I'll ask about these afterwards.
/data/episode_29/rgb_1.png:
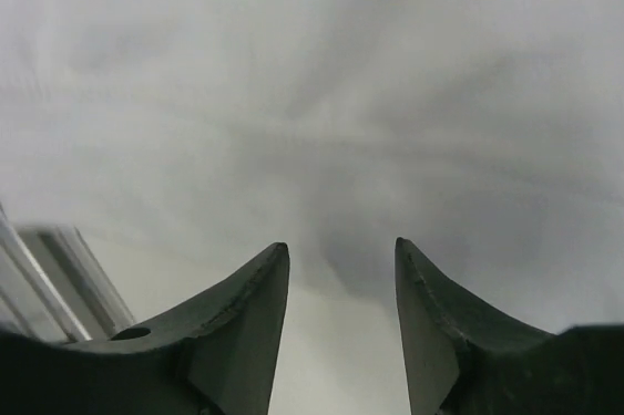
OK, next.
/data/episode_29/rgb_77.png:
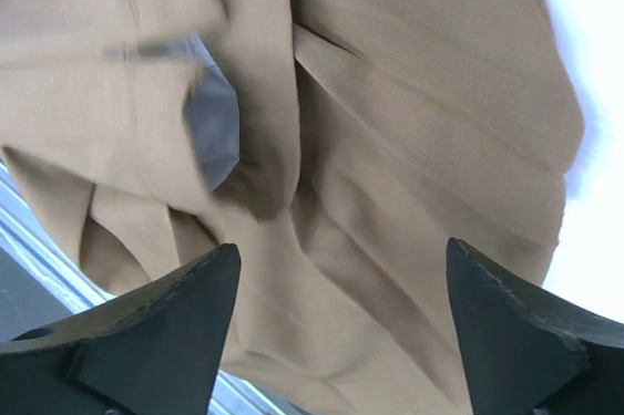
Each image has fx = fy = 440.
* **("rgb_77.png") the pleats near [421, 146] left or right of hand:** Right.
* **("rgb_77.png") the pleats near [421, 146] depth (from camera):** 18.3 centimetres.
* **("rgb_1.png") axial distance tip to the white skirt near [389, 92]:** 4.2 centimetres.
